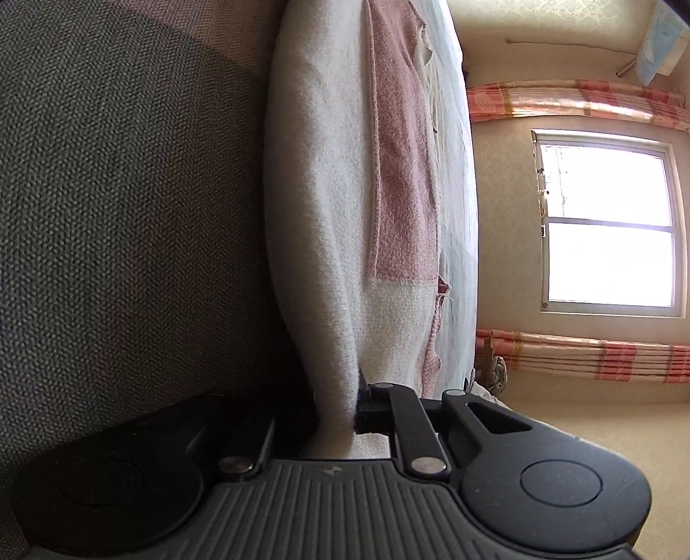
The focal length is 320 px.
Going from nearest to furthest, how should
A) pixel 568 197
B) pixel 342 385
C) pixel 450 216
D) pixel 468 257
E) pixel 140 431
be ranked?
pixel 140 431
pixel 342 385
pixel 450 216
pixel 468 257
pixel 568 197

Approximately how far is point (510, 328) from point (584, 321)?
636mm

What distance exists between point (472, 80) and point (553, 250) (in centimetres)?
152.4

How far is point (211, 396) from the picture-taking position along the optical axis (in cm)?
8.2

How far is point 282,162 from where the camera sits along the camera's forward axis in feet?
0.28

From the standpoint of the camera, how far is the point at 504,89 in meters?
2.03

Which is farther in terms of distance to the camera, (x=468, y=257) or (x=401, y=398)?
(x=468, y=257)

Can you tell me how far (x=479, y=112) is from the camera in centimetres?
211.6

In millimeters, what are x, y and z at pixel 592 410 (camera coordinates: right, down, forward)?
(1777, 901, 1698)

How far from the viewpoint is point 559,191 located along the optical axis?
2.14 meters

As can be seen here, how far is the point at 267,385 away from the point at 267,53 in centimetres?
11.6

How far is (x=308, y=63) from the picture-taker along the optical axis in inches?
3.50

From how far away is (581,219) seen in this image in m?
2.06

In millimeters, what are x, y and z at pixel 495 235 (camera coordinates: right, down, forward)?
(1140, -344, 2295)

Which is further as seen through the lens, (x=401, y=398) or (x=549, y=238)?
(x=549, y=238)

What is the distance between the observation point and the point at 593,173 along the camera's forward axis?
1994mm

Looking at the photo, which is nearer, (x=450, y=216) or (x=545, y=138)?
(x=450, y=216)

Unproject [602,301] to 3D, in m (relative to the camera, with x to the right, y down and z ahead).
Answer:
(2.042, 0.136, 1.990)

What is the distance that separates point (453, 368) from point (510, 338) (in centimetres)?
191.2

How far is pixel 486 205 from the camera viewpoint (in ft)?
7.60

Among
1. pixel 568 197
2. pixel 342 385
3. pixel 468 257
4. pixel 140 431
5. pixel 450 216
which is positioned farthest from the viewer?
pixel 568 197

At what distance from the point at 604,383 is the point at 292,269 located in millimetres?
2807

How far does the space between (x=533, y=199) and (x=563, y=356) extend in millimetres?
1188
